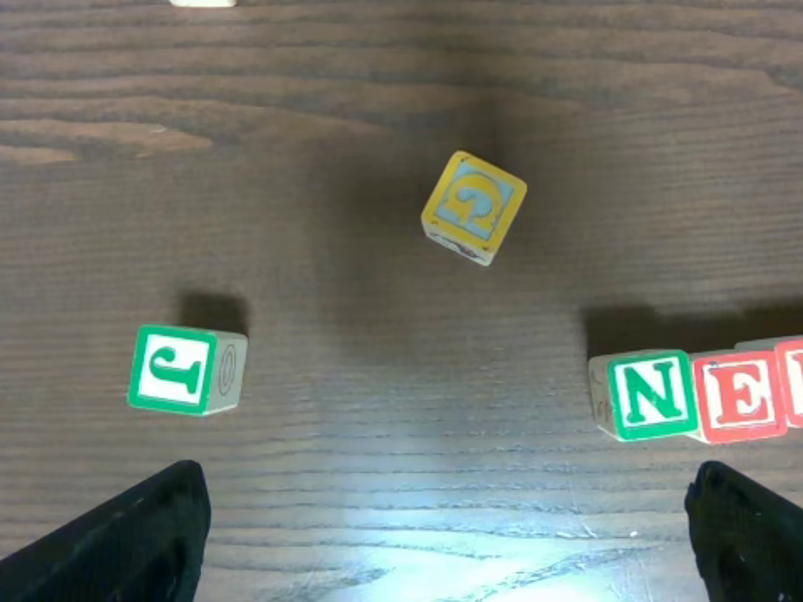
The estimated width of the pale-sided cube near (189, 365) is 38 mm.
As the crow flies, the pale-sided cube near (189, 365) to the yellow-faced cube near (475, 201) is 119 mm.
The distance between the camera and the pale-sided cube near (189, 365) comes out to 196 mm.
